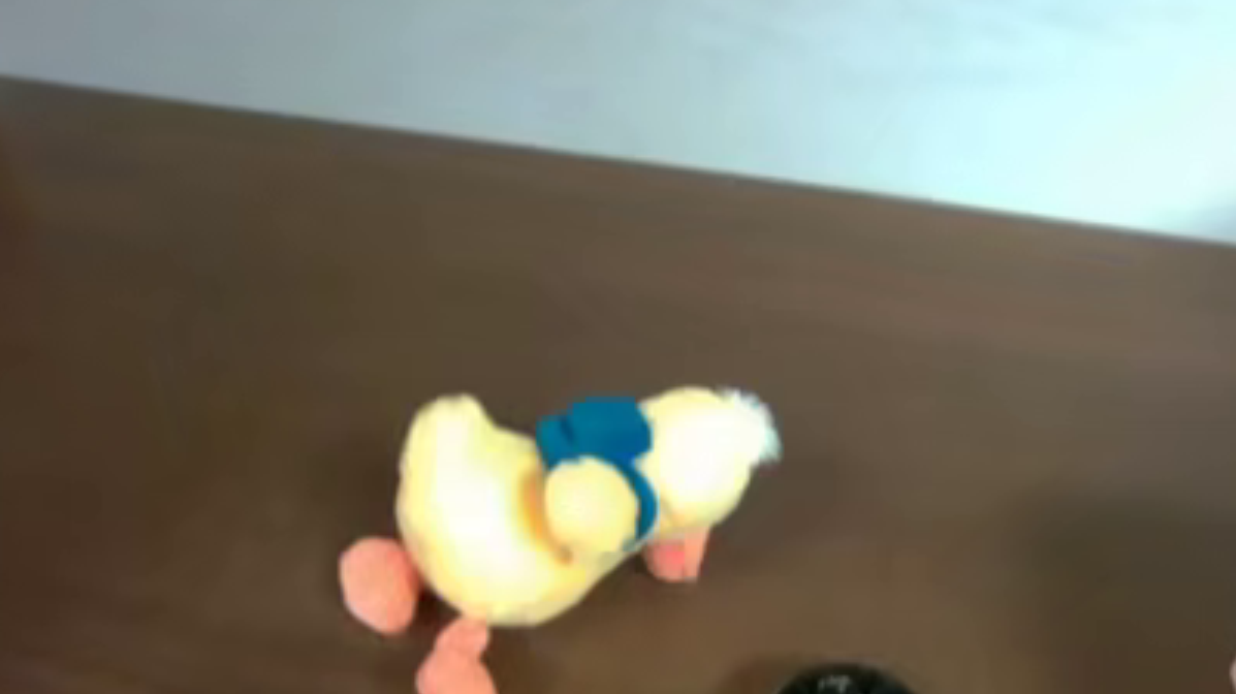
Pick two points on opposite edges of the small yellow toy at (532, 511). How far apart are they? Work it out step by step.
True size ≈ 13.3 cm
Endpoints: (375, 629), (698, 388)
Apparent size = √((698 − 375)² + (629 − 388)²) = 403 px
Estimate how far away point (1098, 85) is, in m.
0.56
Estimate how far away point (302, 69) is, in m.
0.62
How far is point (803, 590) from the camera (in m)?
0.36
